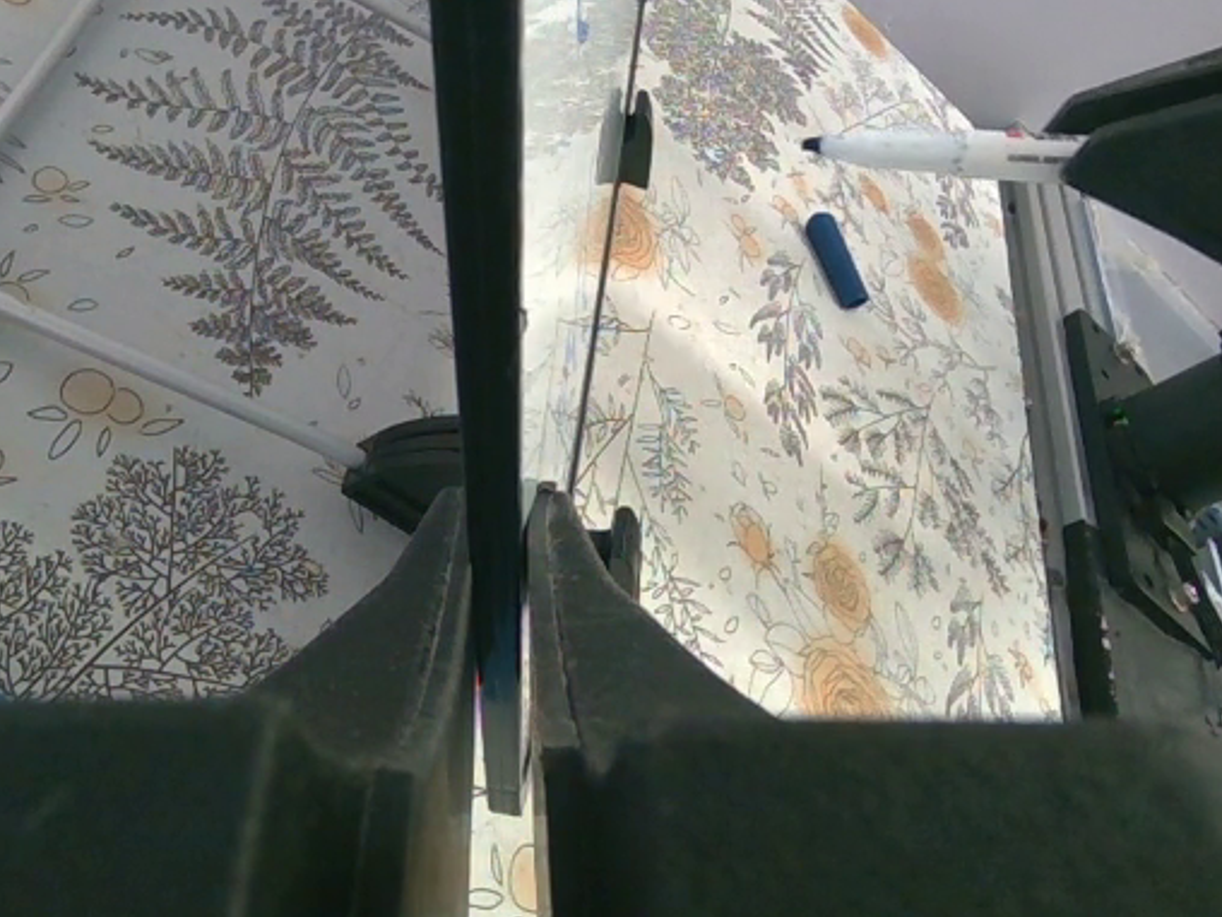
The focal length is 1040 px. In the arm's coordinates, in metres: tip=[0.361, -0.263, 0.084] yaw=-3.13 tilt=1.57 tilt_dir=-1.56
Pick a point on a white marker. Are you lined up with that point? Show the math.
White marker: pixel (958, 152)
Spot straight below the gripper: (278, 692)
Error right in the picture ≈ 0.084 m
Error up in the picture ≈ 0.096 m
Picture right, in the arm's axes = (cos(yaw), sin(yaw)) = (cos(-3.13), sin(-3.13)) = (-1.000, -0.012)
Picture up, in the arm's axes = (-sin(yaw), cos(yaw)) = (0.012, -1.000)
Move = error right * picture right + error up * picture up = 0.084 * (-1.000, -0.012) + 0.096 * (0.012, -1.000) = (-0.083, -0.097) m
Goal = tip + move = (0.361, -0.263) + (-0.083, -0.097) = (0.278, -0.360) m
Length of the move = sqrt((-0.083)^2 + (-0.097)^2) = 0.128 m
Lined up (within 0.02 m)? 0.128 >= 0.02, so no
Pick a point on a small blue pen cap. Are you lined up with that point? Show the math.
Small blue pen cap: pixel (823, 229)
Spot straight below the gripper: (278, 692)
Error right in the picture ≈ 0.207 m
Error up in the picture ≈ 0.253 m
Picture right, in the arm's axes = (cos(yaw), sin(yaw)) = (cos(-3.13), sin(-3.13)) = (-1.000, -0.012)
Picture up, in the arm's axes = (-sin(yaw), cos(yaw)) = (0.012, -1.000)
Move = error right * picture right + error up * picture up = 0.207 * (-1.000, -0.012) + 0.253 * (0.012, -1.000) = (-0.204, -0.255) m
Goal = tip + move = (0.361, -0.263) + (-0.204, -0.255) = (0.157, -0.518) m
Length of the move = sqrt((-0.204)^2 + (-0.255)^2) = 0.327 m
Lined up (within 0.02 m)? 0.327 >= 0.02, so no
